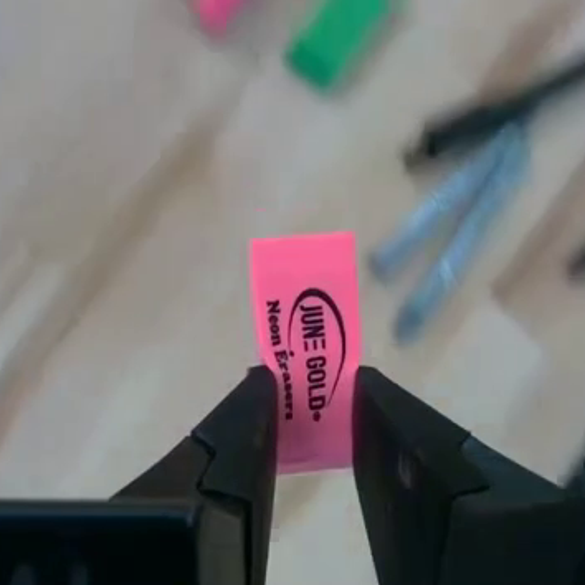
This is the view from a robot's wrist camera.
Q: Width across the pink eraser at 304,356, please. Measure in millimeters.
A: 18 mm
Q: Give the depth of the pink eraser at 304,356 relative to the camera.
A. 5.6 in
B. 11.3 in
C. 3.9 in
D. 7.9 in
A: C.
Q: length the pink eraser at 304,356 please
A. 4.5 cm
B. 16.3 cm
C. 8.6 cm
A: A.
